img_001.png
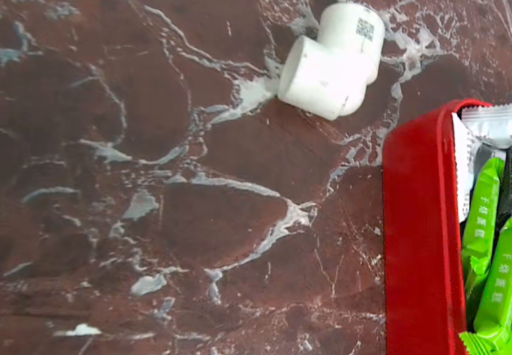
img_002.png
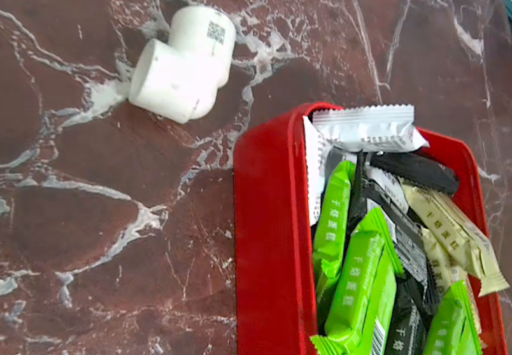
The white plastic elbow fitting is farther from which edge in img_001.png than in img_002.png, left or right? left
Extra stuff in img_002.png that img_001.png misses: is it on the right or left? right
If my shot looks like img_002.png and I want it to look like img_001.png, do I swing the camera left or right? left
